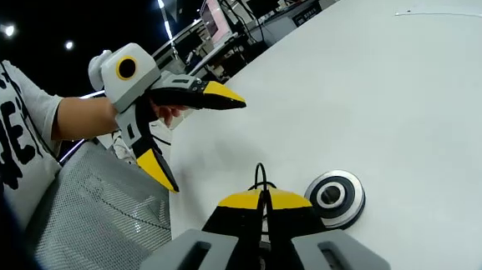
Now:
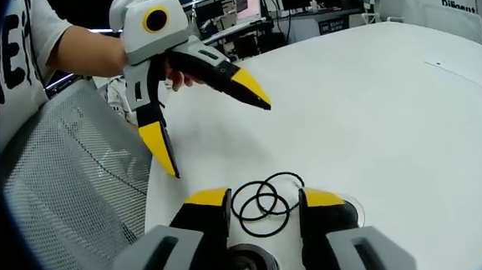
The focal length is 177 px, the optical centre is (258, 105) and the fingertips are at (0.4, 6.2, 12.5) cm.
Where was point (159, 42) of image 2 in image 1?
[137, 85]
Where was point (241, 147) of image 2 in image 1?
[242, 156]
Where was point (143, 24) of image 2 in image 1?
[117, 75]
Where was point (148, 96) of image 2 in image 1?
[139, 132]
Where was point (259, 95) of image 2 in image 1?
[232, 97]
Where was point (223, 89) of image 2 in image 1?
[202, 105]
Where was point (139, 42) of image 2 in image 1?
[119, 92]
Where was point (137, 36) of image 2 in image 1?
[116, 87]
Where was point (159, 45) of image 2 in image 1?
[137, 88]
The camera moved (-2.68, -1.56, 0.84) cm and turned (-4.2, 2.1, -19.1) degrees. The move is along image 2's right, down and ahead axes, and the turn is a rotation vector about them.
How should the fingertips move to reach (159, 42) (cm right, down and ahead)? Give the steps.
Same point in image 1: (137, 85)
Lens distortion: too large to triangulate
Depth by eye ~ 15.6 cm
Right of the camera ~ -10.4 cm
Down from the camera ~ -6.7 cm
Offset = (right, down, depth) - fingertips = (-10.4, -6.7, 15.6) - (0.4, 6.2, 12.5) = (-10.8, -12.9, 3.1) cm
Between the fingers? no
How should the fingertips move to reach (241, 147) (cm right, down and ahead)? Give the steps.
Same point in image 1: (242, 156)
Lens distortion: too large to triangulate
Depth by eye ~ 21.4 cm
Right of the camera = (x - centre x) * depth / focal length = (241 - 258) * 21.4 / 177 = -2.1 cm
Down from the camera = (y - centre y) * depth / focal length = (147 - 105) * 21.4 / 177 = 5.1 cm
Offset = (right, down, depth) - fingertips = (-2.1, 5.1, 21.4) - (0.4, 6.2, 12.5) = (-2.5, -1.1, 8.9) cm
Between the fingers? no
